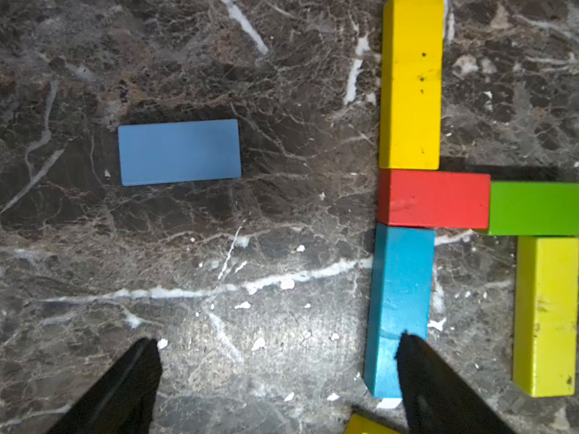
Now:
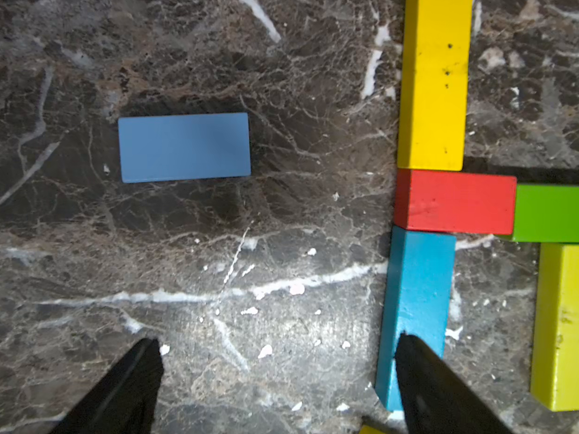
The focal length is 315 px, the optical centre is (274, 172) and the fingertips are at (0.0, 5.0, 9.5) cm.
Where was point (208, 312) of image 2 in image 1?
[203, 307]
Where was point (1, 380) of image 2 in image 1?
[9, 374]
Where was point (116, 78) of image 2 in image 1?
[116, 90]
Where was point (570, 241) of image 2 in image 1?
[544, 235]
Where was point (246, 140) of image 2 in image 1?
[237, 144]
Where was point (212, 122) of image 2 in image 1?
[205, 128]
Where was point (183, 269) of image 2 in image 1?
[180, 266]
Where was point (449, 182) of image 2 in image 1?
[428, 181]
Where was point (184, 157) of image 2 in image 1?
[179, 161]
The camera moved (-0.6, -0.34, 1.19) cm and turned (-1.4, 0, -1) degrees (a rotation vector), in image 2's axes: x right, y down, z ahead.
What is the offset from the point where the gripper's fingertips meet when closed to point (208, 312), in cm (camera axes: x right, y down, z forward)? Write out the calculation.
Same point in image 1: (203, 307)
Lens distortion: small
Without the rotation = (203, 307) rotated by (1.4, 0, 1) degrees = (201, 297)
Disparity in y = 297 − 312 = -15 px
Pixels from centre = 297 − 172 = 125 px
Depth = (focal length × move down − pixels from centre × move ahead) ÷ disparity = (315 × (-0.34) − 125 × 1.19) ÷ (-15) = (-107.1 − 148.75) ÷ (-15) = -255.85 ÷ (-15) = 17.1 cm
Right of the camera ≈ -3.6 cm
Down from the camera ≈ 7.1 cm
From the fingertips = (right, down, depth) − fingertips = (-3.6, 7.1, 17.1) − (0.0, 5.0, 9.5) = (-3.6, 2.1, 7.6) cm
Would the fingertips close on that exact spot? no
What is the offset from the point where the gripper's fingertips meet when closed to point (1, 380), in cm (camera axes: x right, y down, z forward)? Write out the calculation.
Same point in image 1: (9, 374)
Lens distortion: small
Without the rotation = (9, 374) rotated by (1.4, 0, 1) degrees = (10, 359)
Disparity in y = 359 − 380 = -21 px
Pixels from centre = 359 − 172 = 187 px
Depth = (focal length × move down − pixels from centre × move ahead) ÷ disparity = (315 × (-0.34) − 187 × 1.19) ÷ (-21) = (-107.1 − 222.53) ÷ (-21) = -329.63 ÷ (-21) = 15.7 cm
Right of the camera ≈ -13.6 cm
Down from the camera ≈ 9.8 cm
From the fingertips = (right, down, depth) − fingertips = (-13.6, 9.8, 15.7) − (0.0, 5.0, 9.5) = (-13.6, 4.8, 6.2) cm
Would the fingertips close on that exact spot? no
